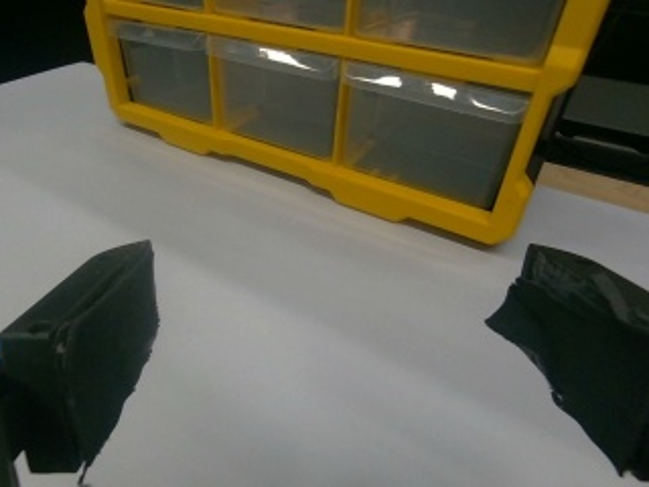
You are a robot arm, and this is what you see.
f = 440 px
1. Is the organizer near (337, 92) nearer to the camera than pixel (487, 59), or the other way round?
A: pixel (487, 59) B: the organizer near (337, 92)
A
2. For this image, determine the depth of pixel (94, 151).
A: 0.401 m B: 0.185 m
A
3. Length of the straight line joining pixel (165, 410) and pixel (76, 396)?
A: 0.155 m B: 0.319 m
A
